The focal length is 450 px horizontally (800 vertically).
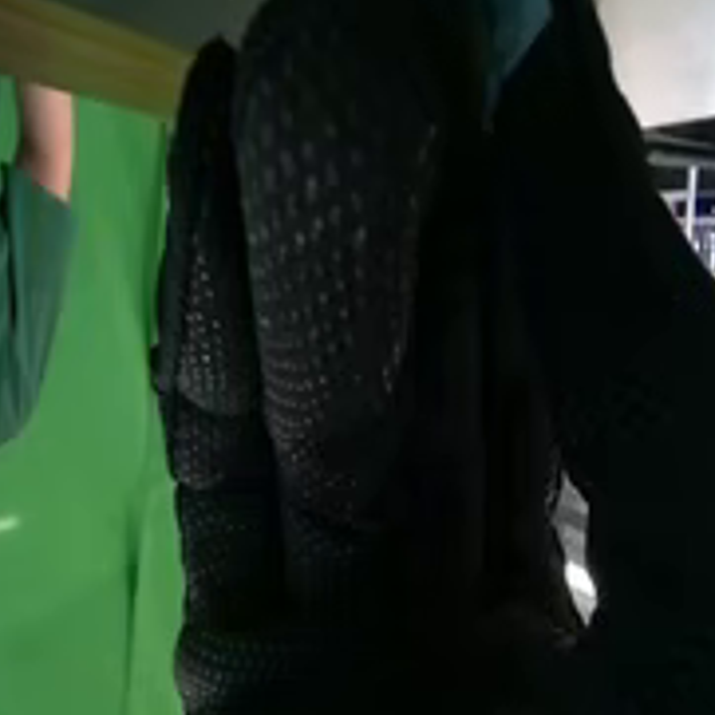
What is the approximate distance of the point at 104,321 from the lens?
1.235 meters

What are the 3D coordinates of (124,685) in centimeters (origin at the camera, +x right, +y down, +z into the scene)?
(-72.0, 57.0, 136.2)

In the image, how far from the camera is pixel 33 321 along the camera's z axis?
0.780 m

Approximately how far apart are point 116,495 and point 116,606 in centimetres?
19.5

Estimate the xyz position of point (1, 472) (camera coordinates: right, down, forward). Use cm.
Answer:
(-87.8, 15.9, 109.3)

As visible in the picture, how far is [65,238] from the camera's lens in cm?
82.5

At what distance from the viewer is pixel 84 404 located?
3.989ft

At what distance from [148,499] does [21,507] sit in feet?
1.047

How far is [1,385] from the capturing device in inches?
29.35

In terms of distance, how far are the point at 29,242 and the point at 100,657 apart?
842 mm

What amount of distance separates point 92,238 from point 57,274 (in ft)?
1.348

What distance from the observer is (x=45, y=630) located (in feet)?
3.923

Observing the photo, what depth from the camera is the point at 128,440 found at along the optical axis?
131.4cm

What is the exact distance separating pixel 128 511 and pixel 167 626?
0.254 meters

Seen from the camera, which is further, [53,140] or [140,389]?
[140,389]

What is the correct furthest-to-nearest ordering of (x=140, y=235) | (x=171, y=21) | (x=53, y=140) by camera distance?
1. (x=140, y=235)
2. (x=53, y=140)
3. (x=171, y=21)

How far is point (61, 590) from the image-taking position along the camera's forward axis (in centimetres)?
121.6

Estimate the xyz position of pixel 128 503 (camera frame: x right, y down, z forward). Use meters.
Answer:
(-0.686, 0.246, 1.330)

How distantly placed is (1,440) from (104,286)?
0.476m

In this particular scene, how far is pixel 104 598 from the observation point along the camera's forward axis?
4.274 ft

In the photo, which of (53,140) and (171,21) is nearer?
(171,21)

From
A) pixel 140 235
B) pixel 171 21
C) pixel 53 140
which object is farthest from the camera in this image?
pixel 140 235
